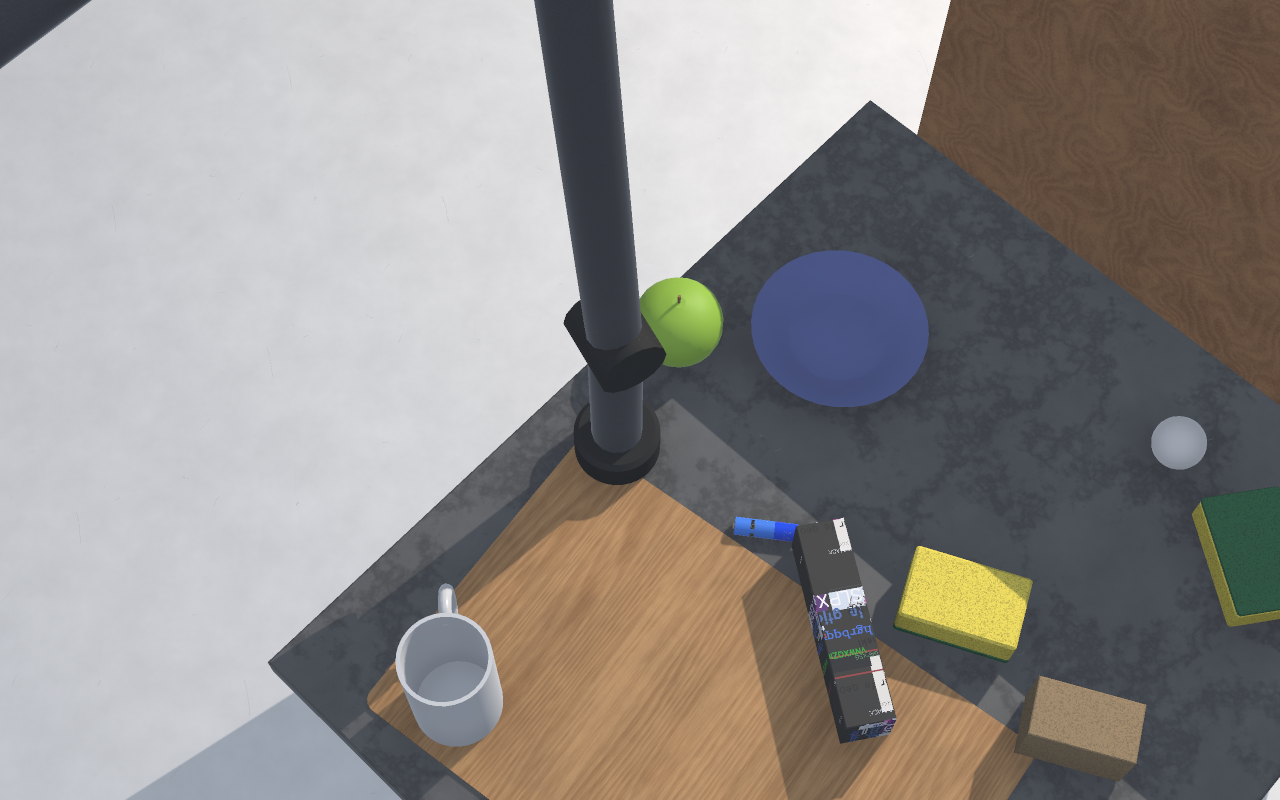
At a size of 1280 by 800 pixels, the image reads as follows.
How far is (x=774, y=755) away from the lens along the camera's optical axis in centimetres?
134.0

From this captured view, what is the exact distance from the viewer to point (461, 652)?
134.7 cm

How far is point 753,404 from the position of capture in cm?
146.8

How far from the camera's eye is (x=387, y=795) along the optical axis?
195.7cm

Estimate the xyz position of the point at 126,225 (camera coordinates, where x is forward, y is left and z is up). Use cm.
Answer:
(226.9, 65.1, 22.1)

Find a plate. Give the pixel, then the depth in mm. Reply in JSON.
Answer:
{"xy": [839, 328], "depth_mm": 1494}

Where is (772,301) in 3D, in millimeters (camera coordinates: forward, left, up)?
(1492, -111, 82)

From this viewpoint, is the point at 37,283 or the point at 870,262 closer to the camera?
the point at 870,262

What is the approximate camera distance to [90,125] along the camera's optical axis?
233.4 centimetres

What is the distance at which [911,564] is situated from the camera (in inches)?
54.26

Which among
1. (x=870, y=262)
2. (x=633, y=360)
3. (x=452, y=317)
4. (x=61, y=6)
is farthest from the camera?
(x=452, y=317)

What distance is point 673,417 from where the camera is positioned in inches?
57.59

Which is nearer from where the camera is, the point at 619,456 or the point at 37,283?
the point at 619,456

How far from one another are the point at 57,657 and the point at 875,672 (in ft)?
3.586

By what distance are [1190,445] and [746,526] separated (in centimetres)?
35.5

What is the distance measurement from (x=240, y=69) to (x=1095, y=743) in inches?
60.76

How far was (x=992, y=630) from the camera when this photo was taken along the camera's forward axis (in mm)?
1347

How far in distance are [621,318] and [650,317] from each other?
0.750 ft
